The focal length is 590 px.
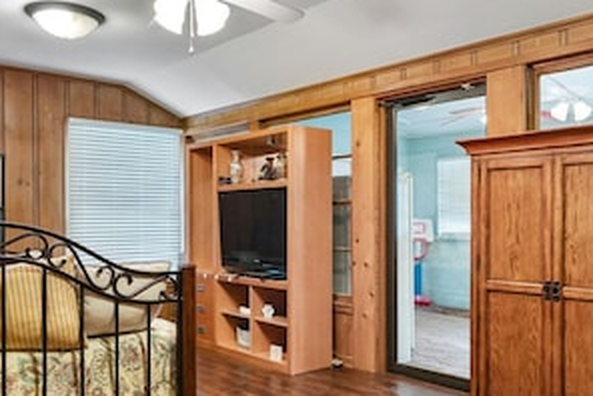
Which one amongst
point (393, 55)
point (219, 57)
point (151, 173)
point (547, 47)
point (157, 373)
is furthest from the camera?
point (151, 173)

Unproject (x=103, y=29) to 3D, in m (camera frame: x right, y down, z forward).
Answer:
(-1.53, -1.34, 4.81)

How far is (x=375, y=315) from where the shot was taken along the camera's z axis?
4.61m

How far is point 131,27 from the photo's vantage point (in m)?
4.76

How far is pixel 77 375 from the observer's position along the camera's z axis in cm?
260

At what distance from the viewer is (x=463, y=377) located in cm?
420

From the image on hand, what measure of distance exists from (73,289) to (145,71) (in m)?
3.88

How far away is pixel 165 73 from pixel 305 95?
1617mm

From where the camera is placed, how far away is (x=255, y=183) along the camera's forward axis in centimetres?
515

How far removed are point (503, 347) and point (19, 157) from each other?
487 cm

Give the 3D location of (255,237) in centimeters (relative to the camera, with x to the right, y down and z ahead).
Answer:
(-35, 34, 511)

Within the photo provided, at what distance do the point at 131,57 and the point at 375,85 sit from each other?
2363mm

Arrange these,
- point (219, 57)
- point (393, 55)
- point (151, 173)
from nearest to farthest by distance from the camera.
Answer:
point (393, 55), point (219, 57), point (151, 173)

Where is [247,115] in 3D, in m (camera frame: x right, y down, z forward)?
(-0.49, -0.82, 5.99)

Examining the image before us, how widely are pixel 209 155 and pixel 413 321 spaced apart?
8.44 ft

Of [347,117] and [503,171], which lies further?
[347,117]

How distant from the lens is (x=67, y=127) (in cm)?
617

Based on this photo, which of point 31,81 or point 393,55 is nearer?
point 393,55

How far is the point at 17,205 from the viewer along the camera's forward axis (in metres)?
5.87

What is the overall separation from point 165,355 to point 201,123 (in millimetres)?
4148

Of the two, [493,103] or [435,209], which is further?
[435,209]

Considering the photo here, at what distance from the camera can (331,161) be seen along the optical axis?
5.07m

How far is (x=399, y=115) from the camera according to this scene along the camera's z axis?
4.77 metres
